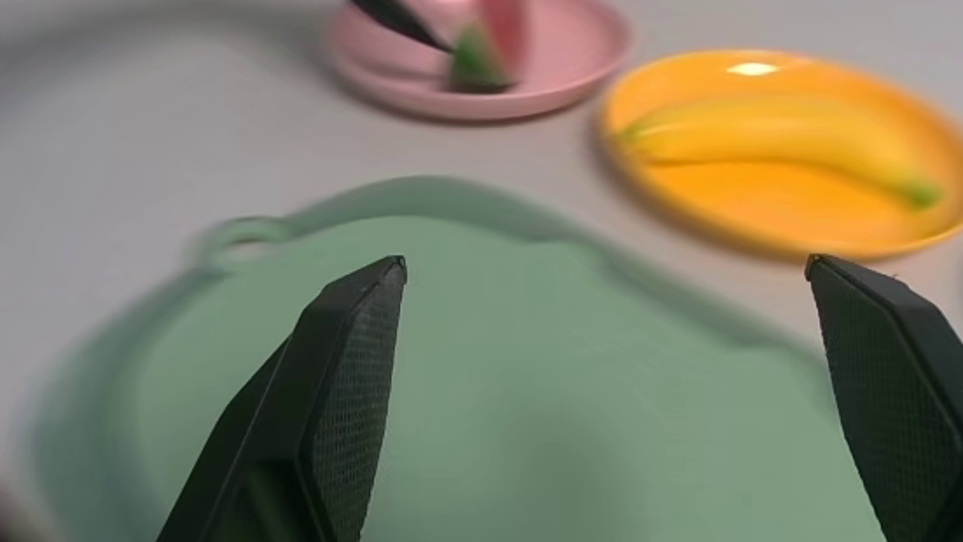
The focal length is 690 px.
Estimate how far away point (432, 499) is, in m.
0.20
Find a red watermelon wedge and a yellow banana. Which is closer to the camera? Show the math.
Red watermelon wedge: at (491, 48), depth ≈ 38.3 cm
Yellow banana: at (836, 135), depth ≈ 33.2 cm
Compare the depths: 33.2 < 38.3
Closer: yellow banana
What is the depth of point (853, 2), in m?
0.53
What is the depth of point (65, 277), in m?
0.26
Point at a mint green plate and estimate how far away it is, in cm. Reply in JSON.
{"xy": [591, 418], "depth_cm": 22.5}
